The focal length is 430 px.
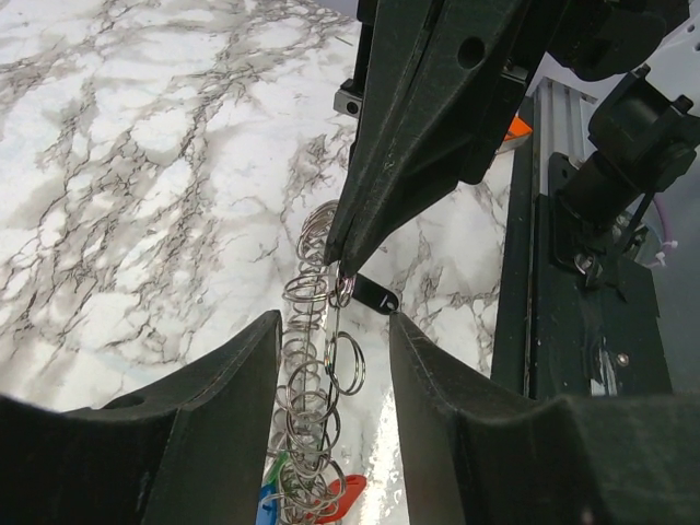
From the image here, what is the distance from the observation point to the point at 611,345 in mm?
368

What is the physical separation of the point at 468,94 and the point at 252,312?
204 mm

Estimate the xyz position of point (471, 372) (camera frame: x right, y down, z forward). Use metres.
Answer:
(0.026, 0.023, 0.092)

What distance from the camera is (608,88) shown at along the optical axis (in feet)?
2.123

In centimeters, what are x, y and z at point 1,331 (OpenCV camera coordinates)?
(-20.5, 3.7, 24.7)

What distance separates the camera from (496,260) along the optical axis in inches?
15.63

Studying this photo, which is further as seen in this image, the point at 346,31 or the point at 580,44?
the point at 346,31

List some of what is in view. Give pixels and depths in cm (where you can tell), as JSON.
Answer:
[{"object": "keyring", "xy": [310, 377]}, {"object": "black key", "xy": [378, 296], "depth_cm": 33.3}]

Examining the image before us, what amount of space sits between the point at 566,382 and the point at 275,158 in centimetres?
31.6

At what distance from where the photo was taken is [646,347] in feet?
1.235

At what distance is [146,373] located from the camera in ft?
0.837

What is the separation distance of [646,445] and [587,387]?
35.7 centimetres

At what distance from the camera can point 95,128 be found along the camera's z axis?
0.364m

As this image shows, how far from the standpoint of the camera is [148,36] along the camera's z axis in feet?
1.532

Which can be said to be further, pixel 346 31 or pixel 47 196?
pixel 346 31

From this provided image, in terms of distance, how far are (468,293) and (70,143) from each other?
1.153 feet

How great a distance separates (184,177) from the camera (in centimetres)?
35.6

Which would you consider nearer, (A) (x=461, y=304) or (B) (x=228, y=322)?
(B) (x=228, y=322)
